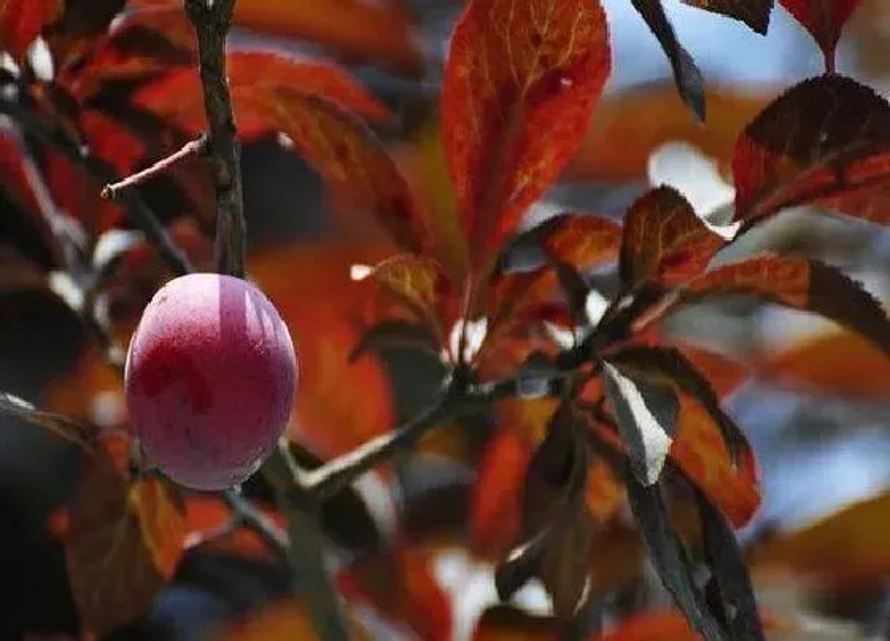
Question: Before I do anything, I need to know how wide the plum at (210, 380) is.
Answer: 2.7 centimeters

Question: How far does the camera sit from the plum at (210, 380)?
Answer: 43.1 centimeters

